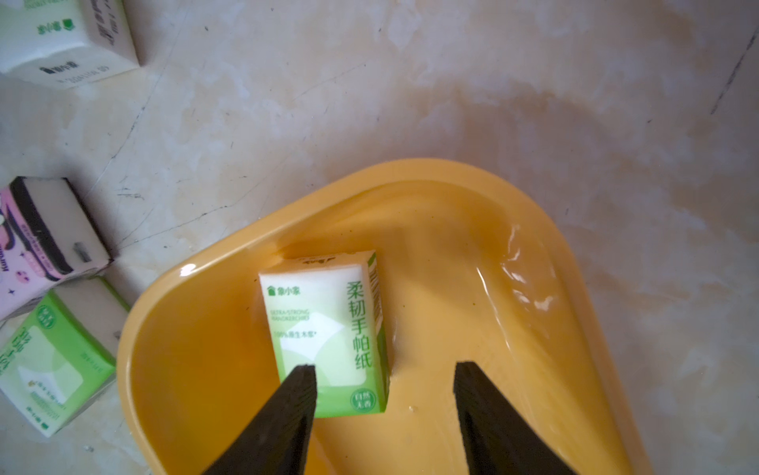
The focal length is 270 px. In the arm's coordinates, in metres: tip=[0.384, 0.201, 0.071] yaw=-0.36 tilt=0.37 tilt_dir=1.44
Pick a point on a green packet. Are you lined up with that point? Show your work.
Green packet: pixel (80, 373)
Going straight down, the gripper lands at: (388, 330)
Gap right in the picture ~ -0.169 m
Gap up in the picture ~ -0.027 m
Picture right, in the arm's axes = (cos(yaw), sin(yaw)) = (cos(-0.36), sin(-0.36)) = (0.936, -0.352)
Picture up, in the arm's axes = (-sin(yaw), cos(yaw)) = (0.352, 0.936)
Move = gap right * picture right + gap up * picture up = -0.169 * (0.936, -0.352) + (-0.027) * (0.352, 0.936) = (-0.168, 0.034) m
Goal = tip + move = (0.384, 0.201) + (-0.168, 0.034) = (0.216, 0.235) m
Distance to move = sqrt((-0.168)**2 + 0.034**2) = 0.171 m
Lined up (within 0.02 m)? 0.171 >= 0.02, so no
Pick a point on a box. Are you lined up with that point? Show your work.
Box: pixel (322, 304)
Going straight down, the gripper lands at: (388, 330)
Gap right in the picture ~ -0.028 m
Gap up in the picture ~ 0.018 m
Picture right, in the arm's axes = (cos(yaw), sin(yaw)) = (cos(-0.36), sin(-0.36)) = (0.936, -0.352)
Picture up, in the arm's axes = (-sin(yaw), cos(yaw)) = (0.352, 0.936)
Move = gap right * picture right + gap up * picture up = -0.028 * (0.936, -0.352) + 0.018 * (0.352, 0.936) = (-0.020, 0.027) m
Goal = tip + move = (0.384, 0.201) + (-0.020, 0.027) = (0.364, 0.228) m
Distance to move = sqrt((-0.020)**2 + 0.027**2) = 0.034 m
Lined up (within 0.02 m)? 0.034 >= 0.02, so no
